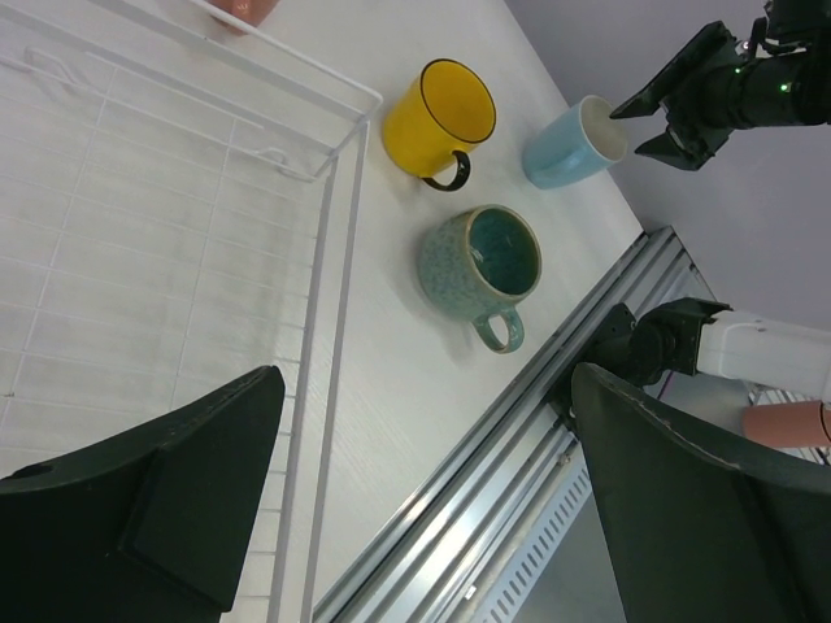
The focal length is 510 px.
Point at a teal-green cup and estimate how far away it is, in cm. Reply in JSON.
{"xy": [491, 253], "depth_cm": 53.4}
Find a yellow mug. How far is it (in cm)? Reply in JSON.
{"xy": [417, 136], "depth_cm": 48.3}
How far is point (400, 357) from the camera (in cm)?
47.9
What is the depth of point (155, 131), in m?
0.404
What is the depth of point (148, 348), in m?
0.367
